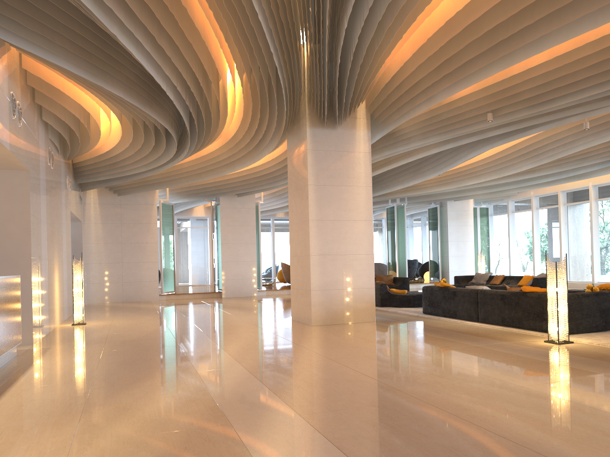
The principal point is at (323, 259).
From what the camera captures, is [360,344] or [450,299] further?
[450,299]

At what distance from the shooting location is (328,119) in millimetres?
9493

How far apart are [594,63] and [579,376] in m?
4.68

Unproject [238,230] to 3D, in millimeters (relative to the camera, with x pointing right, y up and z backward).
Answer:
(-2975, 998, -18549)

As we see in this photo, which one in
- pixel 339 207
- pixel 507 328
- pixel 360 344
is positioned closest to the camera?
pixel 360 344

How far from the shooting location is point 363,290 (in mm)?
9673

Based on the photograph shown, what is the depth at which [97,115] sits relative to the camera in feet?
33.4

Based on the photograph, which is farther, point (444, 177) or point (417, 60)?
point (444, 177)

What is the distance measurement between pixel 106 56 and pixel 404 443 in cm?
608

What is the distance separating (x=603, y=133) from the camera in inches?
429

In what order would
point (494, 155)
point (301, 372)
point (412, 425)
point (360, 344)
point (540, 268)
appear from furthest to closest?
point (540, 268)
point (494, 155)
point (360, 344)
point (301, 372)
point (412, 425)

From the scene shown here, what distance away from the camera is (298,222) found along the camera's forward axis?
990 cm

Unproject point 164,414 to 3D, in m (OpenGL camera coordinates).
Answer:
(-1.19, -1.16, -3.95)

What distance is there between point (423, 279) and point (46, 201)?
19.3 meters

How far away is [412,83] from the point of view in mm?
7943

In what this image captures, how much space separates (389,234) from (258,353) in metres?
15.7

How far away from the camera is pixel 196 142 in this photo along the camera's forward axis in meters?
11.5

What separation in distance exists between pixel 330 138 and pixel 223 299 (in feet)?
30.5

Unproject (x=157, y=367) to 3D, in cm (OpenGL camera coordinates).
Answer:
(-183, -120, -583)

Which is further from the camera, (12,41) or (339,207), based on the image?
(339,207)

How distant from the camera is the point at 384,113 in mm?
9453

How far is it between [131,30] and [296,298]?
5.76 metres

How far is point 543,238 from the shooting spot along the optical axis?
20177 millimetres
